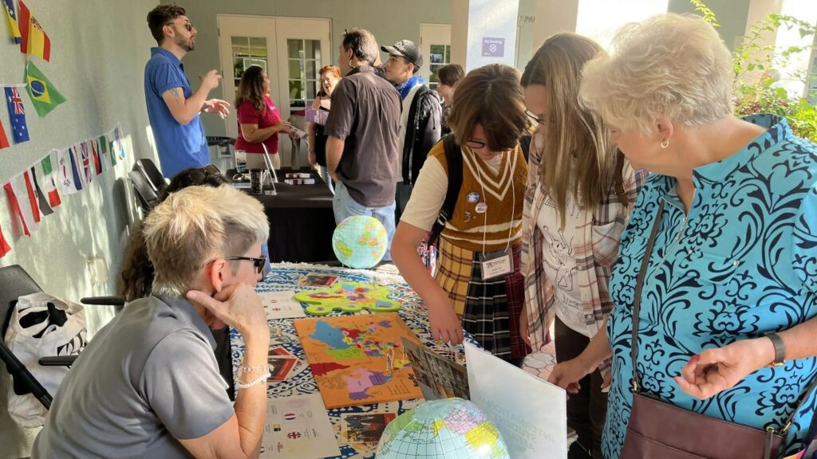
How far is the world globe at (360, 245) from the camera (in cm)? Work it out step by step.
Edges: (332, 242), (389, 242)
Physical span ~ 23.6 cm
Apparent span = 389 - 332 = 57 px
Focal length ~ 530 px
Depth = focal length * physical span / apparent span = 530 * 23.6 / 57 = 219.4 cm
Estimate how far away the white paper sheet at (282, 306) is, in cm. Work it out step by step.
Edges: (259, 293), (305, 315)
Physical span ~ 17.8 cm
Apparent span = sqrt((305 - 259)**2 + (315 - 293)**2) = 51 px
Depth = focal length * physical span / apparent span = 530 * 17.8 / 51 = 185.0 cm
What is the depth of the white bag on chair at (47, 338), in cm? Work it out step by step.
Edges: (60, 298), (17, 424)
Physical span ~ 39.4 cm
Apparent span = sqrt((60 - 17)**2 + (424 - 298)**2) = 133 px
Depth = focal length * physical span / apparent span = 530 * 39.4 / 133 = 157.0 cm
